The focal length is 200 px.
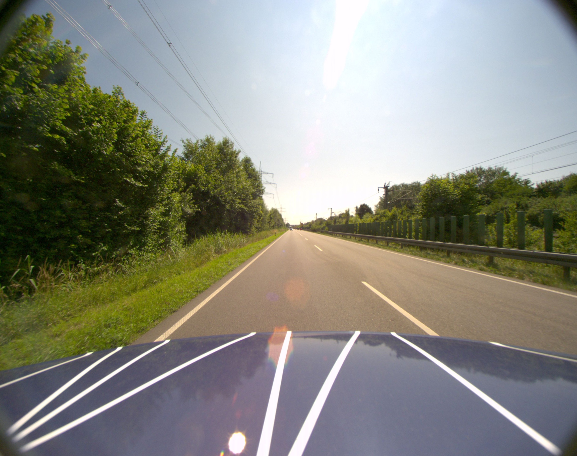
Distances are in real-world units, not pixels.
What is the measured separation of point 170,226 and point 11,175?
6.21 meters

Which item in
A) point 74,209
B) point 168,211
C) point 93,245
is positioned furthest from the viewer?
point 168,211

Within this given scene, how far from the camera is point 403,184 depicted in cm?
7892

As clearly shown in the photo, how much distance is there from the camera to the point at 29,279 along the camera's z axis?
17.2 feet

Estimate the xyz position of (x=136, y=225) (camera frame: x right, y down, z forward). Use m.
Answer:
(-6.50, -0.20, 8.57)

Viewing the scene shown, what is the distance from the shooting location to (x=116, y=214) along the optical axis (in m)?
7.41

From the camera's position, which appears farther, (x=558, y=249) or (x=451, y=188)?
(x=451, y=188)

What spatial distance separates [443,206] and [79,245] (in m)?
17.9

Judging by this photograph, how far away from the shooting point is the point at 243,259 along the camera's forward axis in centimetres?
1058

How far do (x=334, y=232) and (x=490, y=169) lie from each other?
4898 cm

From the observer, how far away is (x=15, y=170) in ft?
16.8

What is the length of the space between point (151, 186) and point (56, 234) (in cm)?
350

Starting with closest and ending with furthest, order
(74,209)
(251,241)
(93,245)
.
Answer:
(74,209) < (93,245) < (251,241)

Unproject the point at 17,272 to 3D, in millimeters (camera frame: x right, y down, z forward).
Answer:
(-6635, 1024, 4942)

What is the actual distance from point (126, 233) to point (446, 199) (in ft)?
58.7

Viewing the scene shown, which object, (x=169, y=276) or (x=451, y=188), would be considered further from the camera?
(x=451, y=188)

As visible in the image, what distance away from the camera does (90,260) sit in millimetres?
6559

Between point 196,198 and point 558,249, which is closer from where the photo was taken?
point 558,249

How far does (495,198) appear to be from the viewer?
4568 centimetres

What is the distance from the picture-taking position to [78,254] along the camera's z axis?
6968mm

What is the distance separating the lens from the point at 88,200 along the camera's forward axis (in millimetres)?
6468

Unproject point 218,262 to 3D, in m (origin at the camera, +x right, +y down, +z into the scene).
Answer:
(-3.66, 1.65, 10.42)

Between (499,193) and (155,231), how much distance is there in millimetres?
62709
